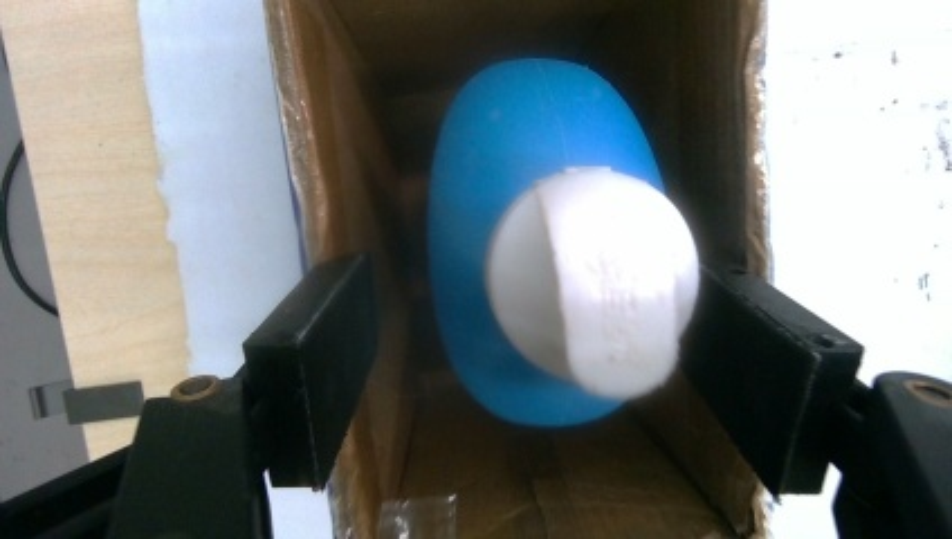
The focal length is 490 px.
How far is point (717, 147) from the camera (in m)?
0.112
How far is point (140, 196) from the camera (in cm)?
27.8
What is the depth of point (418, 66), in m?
0.202
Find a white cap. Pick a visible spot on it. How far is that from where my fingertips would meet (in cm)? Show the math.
Where the fingertips would meet: pixel (518, 302), depth ~ 11.4 cm
White cap: pixel (591, 288), depth ~ 6.7 cm
Ahead = object depth - fingertip depth = 6.7 - 11.4 = -4.7 cm
Right of the fingertips ~ 0.6 cm
Down from the fingertips ~ -0.5 cm
Distance = sqrt(ahead**2 + right**2 + down**2) = sqrt((-4.7)**2 + 0.6**2 + (-0.5)**2) = 4.8 cm
